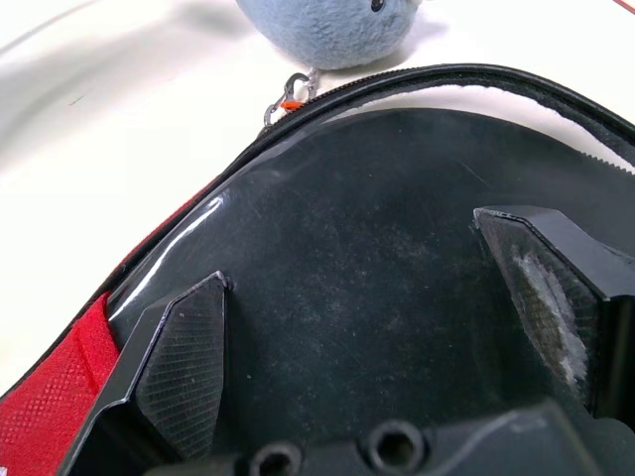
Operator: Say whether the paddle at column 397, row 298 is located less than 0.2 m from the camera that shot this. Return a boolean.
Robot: True
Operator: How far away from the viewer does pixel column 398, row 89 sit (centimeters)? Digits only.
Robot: 12.1
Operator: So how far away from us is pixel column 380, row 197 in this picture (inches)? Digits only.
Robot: 4.4
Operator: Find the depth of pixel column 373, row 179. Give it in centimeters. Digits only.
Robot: 11.5
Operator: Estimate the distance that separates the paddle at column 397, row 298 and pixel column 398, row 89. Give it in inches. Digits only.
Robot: 2.6
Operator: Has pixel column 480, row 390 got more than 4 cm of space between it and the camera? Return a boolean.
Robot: True
